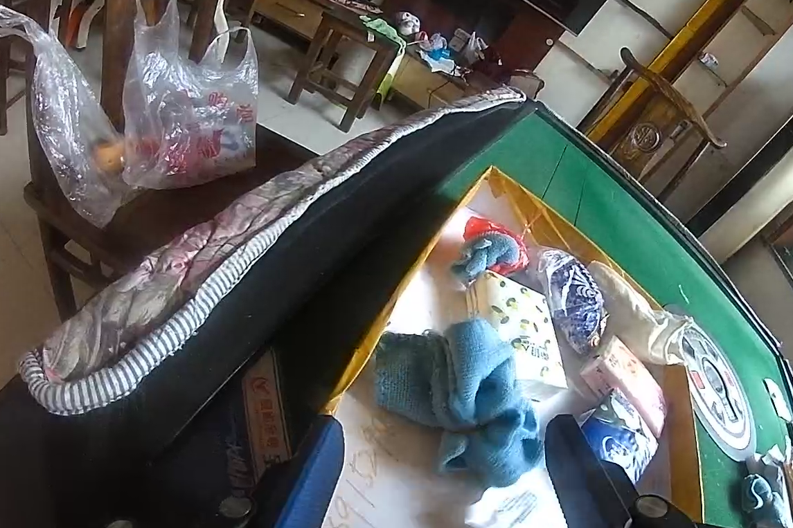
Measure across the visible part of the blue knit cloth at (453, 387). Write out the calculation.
Physical size ~ 6.0 cm
Edge pixels: (445, 332), (466, 468)
Size in pixels = sqrt((466 - 445)**2 + (468 - 332)**2) = 138 px
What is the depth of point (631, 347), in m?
0.30
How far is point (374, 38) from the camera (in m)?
1.44
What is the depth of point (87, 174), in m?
0.37
